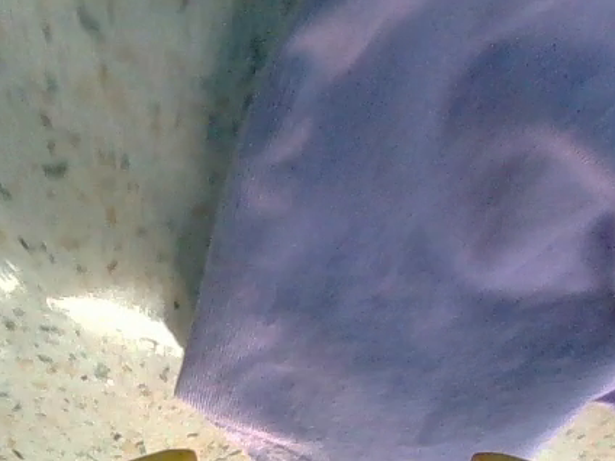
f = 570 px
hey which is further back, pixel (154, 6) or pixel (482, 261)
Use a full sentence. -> Comparing pixel (154, 6) with pixel (482, 261), the object at greater depth is pixel (482, 261).
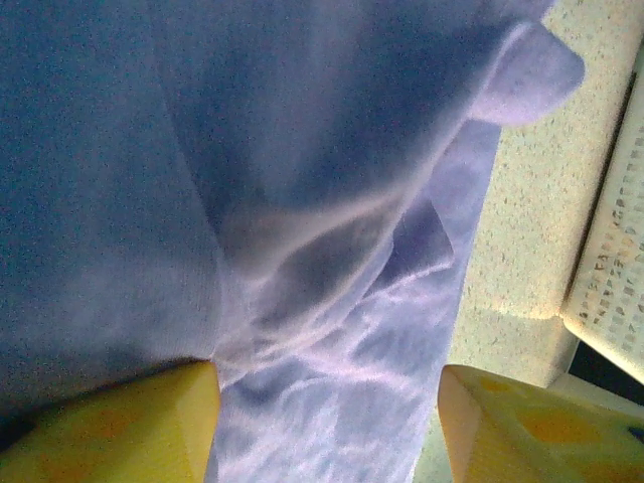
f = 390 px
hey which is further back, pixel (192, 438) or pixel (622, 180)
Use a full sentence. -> Comparing pixel (192, 438) with pixel (622, 180), the object at greater depth is pixel (622, 180).
